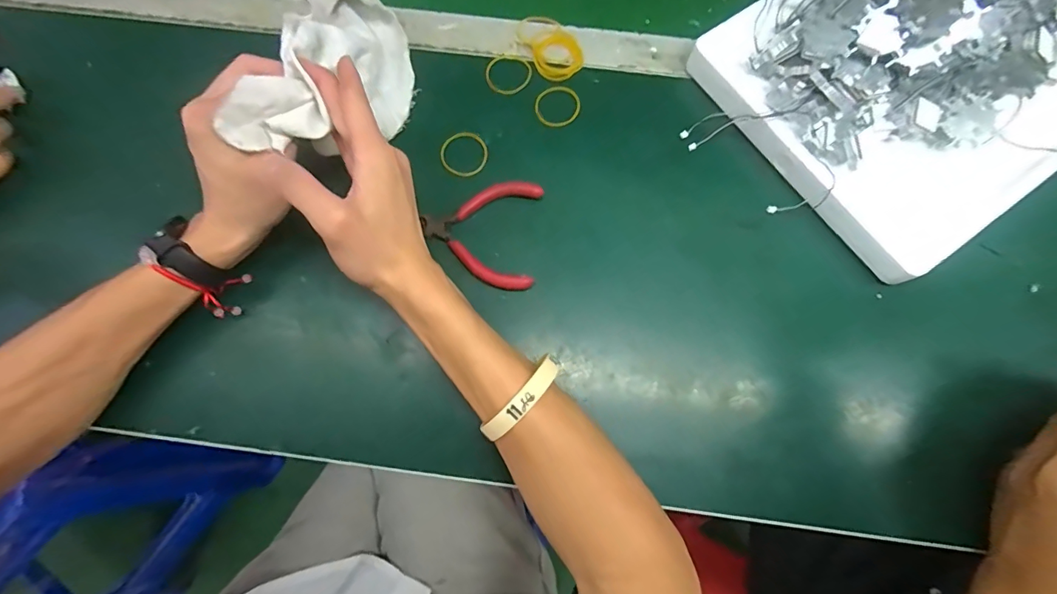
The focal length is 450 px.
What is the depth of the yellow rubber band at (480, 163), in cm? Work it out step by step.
Endpoints: (439, 154), (489, 154)
Physical size ≈ 4.2 cm
Apparent size = 489 − 439 = 50 px
Distance from the camera = focal length × physical size / apparent size = 450 × 4.2 / 50 = 37.8 cm
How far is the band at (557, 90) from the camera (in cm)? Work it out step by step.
Endpoints: (533, 107), (581, 107)
Physical size ≈ 4.1 cm
Apparent size = 581 − 533 = 48 px
Distance from the camera = focal length × physical size / apparent size = 450 × 4.1 / 48 = 38.4 cm
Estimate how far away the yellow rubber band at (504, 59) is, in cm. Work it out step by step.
Endpoints: (484, 75), (532, 75)
Physical size ≈ 4.2 cm
Apparent size = 532 − 484 = 48 px
Distance from the camera = focal length × physical size / apparent size = 450 × 4.2 / 48 = 39.4 cm
